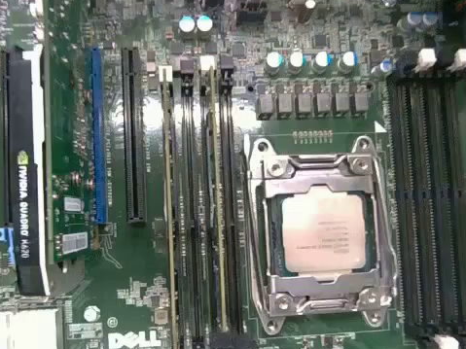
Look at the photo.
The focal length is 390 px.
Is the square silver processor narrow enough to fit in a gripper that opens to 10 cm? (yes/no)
Yes
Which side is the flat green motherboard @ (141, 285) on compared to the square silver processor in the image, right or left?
Left
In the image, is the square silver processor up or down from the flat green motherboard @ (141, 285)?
Up
